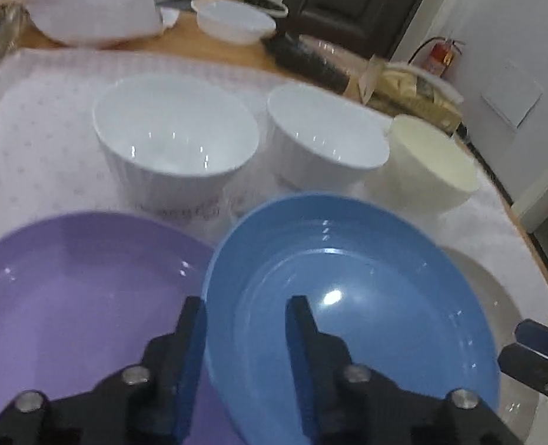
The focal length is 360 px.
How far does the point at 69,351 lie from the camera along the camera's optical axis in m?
0.165

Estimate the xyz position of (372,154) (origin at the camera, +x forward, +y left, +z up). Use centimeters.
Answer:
(32.4, -9.2, 6.3)

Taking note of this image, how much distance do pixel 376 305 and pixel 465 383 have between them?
0.281 ft

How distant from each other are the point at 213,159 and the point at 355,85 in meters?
0.397

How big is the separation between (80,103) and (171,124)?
10.9 cm

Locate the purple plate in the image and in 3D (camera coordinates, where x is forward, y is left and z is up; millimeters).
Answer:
(59, 345), at (164, 116, -69)

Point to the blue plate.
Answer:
[351, 333]

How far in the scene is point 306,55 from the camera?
493mm

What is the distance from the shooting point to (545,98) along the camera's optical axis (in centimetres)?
130.1

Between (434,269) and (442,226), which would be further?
(442,226)

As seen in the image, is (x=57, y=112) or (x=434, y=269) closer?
(x=434, y=269)

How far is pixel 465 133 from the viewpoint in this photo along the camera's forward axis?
1743mm

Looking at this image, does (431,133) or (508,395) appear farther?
(431,133)

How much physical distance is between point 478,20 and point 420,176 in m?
2.047

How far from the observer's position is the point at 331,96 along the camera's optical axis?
0.348 meters

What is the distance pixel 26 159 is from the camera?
0.232 meters

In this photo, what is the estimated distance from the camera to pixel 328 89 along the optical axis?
0.518 meters

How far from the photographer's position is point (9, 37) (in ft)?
0.980

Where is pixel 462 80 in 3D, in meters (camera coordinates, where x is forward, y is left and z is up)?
(1.811, -1.133, 0.822)
